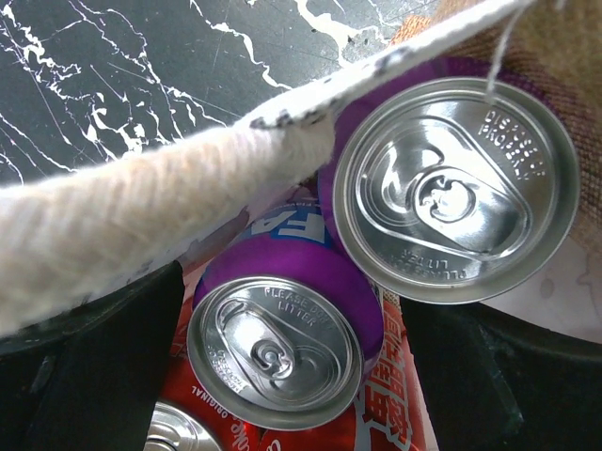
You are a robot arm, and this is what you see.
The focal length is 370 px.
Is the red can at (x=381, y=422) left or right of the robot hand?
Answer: right
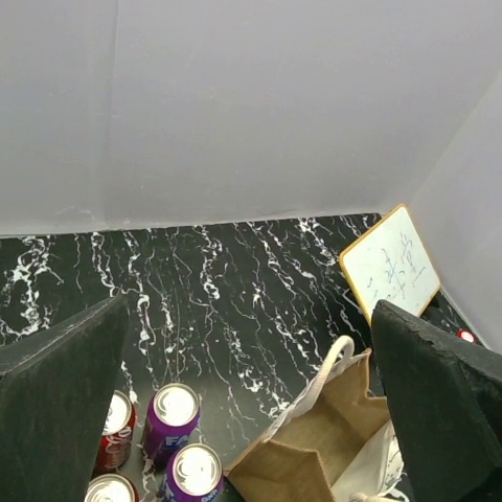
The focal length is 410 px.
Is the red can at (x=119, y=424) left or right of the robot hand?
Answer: left
